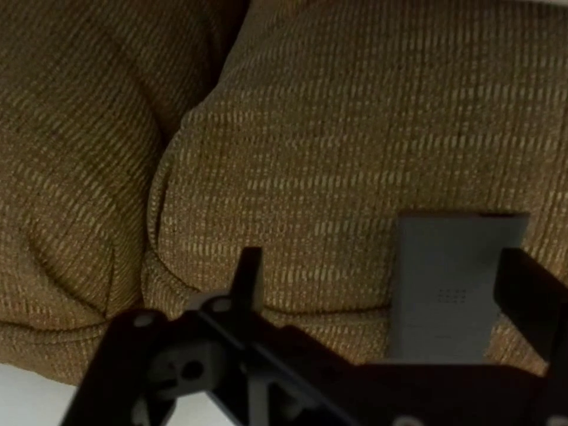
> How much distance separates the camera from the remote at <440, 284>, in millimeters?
179 millimeters
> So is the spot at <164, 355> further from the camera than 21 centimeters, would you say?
no
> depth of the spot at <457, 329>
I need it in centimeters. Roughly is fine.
19 centimeters
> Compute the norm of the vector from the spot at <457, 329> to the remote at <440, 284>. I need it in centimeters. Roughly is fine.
3 centimeters
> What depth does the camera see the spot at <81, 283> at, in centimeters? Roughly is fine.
24 centimeters
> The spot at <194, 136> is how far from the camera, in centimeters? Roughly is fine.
22 centimeters
